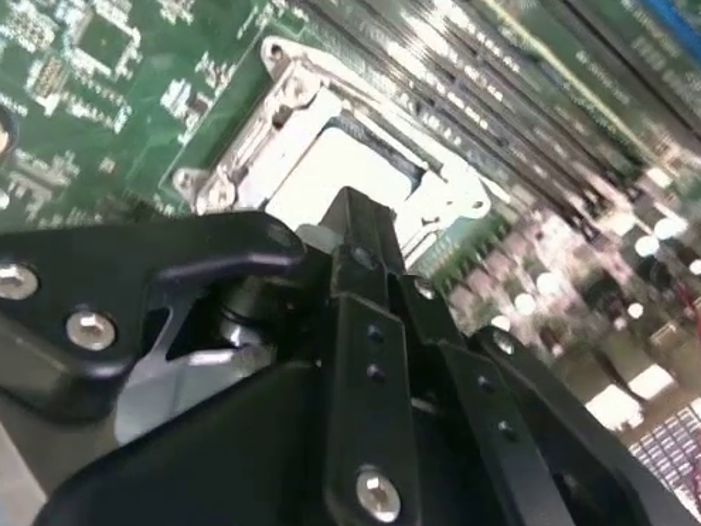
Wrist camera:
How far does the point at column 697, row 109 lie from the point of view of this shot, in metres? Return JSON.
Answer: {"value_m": 0.209}
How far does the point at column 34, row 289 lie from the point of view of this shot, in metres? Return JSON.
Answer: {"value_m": 0.072}
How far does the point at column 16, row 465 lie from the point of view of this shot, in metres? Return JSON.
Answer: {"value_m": 0.064}
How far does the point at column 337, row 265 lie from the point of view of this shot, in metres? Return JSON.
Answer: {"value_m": 0.118}
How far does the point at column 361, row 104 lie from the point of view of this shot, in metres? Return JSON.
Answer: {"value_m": 0.191}
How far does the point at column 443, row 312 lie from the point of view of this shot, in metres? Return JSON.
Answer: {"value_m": 0.124}
